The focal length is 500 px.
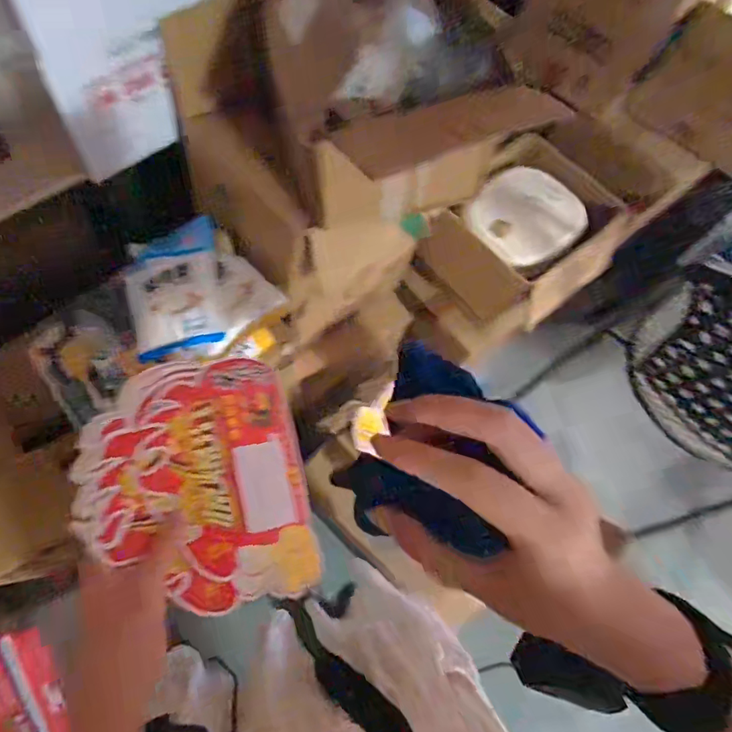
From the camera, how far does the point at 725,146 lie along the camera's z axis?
3.778 feet

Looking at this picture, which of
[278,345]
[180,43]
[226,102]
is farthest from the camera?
[278,345]

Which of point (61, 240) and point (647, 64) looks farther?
point (647, 64)

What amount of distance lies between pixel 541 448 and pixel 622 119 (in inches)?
47.05

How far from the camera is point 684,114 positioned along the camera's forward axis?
3.681ft

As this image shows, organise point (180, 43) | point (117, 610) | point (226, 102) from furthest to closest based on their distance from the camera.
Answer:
1. point (226, 102)
2. point (180, 43)
3. point (117, 610)

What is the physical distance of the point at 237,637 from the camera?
1.143ft

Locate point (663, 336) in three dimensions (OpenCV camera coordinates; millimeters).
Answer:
(541, -57, 1022)

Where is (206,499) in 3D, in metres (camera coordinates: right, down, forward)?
(-0.125, 0.102, 0.373)

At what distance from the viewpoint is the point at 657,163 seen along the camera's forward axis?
119.9 cm

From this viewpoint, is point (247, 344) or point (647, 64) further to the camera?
point (647, 64)

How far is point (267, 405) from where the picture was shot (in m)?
0.43

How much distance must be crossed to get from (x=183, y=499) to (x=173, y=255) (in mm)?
490

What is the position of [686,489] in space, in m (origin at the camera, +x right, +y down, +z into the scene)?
(0.766, 0.300, 1.371)

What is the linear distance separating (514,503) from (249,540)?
0.767ft

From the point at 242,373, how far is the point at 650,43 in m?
1.07

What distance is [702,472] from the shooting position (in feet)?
4.21

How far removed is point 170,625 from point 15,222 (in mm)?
644

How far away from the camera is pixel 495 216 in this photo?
1.21 meters

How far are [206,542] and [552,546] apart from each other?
0.812 feet

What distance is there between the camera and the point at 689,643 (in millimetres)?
275

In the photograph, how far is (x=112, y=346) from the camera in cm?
75.0

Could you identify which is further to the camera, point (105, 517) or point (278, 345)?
point (278, 345)
